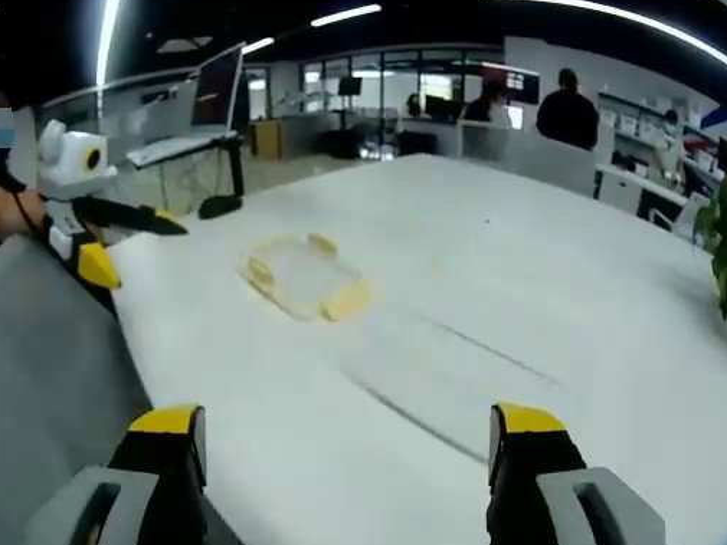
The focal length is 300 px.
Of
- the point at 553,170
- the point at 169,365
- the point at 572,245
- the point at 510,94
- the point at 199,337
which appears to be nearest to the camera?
the point at 169,365

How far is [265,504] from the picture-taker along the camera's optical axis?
14.5 cm

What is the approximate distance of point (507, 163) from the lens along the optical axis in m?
1.311

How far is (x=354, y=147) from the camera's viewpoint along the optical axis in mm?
4431

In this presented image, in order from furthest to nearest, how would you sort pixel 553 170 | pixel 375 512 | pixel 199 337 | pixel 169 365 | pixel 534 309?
pixel 553 170, pixel 534 309, pixel 199 337, pixel 169 365, pixel 375 512

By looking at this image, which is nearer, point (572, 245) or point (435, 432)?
point (435, 432)

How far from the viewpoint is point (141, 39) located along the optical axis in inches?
115.76

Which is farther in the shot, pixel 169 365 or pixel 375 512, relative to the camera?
pixel 169 365

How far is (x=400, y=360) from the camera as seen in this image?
0.263m

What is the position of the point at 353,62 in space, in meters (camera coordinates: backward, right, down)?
(-4.561, -0.124, -3.782)

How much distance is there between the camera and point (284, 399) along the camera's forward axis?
22.1 cm

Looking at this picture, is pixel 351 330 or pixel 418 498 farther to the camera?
pixel 351 330

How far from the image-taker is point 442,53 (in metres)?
4.138

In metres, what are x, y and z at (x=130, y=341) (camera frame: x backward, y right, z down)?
(-0.254, -0.250, 0.077)

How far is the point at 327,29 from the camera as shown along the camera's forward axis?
13.998 ft

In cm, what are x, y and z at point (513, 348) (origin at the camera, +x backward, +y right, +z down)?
(-27.1, 14.9, 7.6)

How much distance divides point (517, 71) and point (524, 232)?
2.989 meters

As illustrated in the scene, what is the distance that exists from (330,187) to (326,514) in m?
0.691

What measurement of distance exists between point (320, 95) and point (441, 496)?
564.8cm

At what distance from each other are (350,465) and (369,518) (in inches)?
1.65

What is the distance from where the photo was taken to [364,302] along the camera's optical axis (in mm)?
332

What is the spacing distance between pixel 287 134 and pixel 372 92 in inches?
70.22

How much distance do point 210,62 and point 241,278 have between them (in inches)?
30.36
